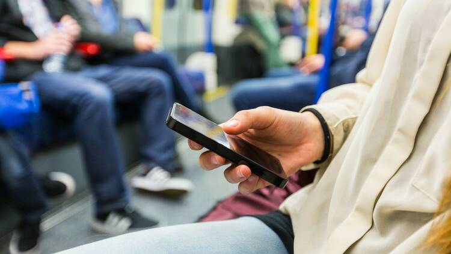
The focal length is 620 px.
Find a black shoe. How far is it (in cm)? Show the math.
Pixel: (121, 222)
Opposite edges: (90, 223), (157, 221)
Apparent span = sqrt((157 - 90)^2 + (223 - 221)^2) = 67 px
Real span ≈ 22.3 cm
Distance = focal length * real span / apparent span = 620 * 22.3 / 67 = 206.4 cm
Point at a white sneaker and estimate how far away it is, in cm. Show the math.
Pixel: (162, 182)
Opposite edges: (131, 179), (192, 186)
Apparent span = sqrt((192 - 131)^2 + (186 - 179)^2) = 61 px
Real span ≈ 23.7 cm
Distance = focal length * real span / apparent span = 620 * 23.7 / 61 = 240.9 cm
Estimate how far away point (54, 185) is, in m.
2.12
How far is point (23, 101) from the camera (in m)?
1.86
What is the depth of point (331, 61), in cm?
234.8
